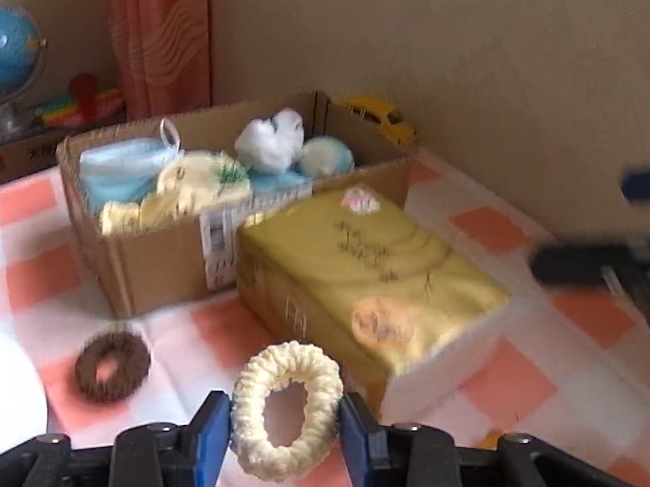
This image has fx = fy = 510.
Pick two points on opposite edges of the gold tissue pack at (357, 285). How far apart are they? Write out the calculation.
True size ≈ 14.6 cm
Edge pixels: (269, 215), (471, 376)
Size in the image = √((471 − 269)² + (376 − 215)²) = 258 px
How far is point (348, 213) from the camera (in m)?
0.296
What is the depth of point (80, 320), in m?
0.310
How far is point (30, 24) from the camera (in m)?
0.861
